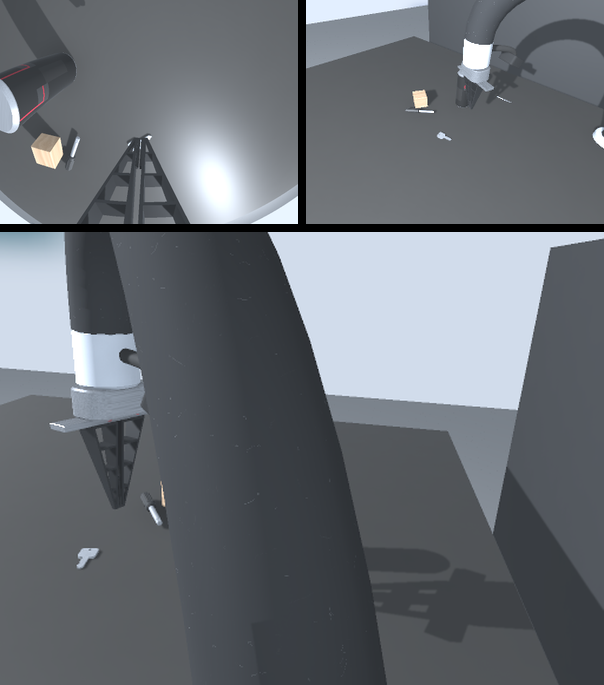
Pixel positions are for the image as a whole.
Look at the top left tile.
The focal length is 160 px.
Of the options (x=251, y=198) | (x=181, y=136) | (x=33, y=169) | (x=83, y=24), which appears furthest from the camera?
(x=251, y=198)

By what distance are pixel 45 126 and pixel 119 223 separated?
0.41 m

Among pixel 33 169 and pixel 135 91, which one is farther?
pixel 33 169

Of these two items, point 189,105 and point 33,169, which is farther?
point 33,169

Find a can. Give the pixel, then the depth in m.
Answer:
(25, 90), 0.101 m

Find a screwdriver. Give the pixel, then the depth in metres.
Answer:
(71, 155), 0.267 metres

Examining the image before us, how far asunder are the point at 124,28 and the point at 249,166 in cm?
39.7

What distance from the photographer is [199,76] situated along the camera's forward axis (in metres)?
0.22

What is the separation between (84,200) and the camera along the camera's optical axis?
36.2 cm

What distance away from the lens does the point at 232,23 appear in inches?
7.00

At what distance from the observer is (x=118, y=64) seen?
20.6 centimetres

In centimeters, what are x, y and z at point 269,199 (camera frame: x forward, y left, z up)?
(43.5, -48.9, -35.8)

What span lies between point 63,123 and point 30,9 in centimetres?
20.3

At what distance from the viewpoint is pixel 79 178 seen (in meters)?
0.32

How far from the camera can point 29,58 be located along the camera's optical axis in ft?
0.63

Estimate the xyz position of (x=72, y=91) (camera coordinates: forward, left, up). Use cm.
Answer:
(22.2, 11.8, 3.2)

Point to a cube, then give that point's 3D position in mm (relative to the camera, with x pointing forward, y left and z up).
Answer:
[47,150], at (223, 173, -66)

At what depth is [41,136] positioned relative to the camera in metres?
0.25

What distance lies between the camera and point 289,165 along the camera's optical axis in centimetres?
33.8

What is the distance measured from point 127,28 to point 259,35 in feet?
0.67
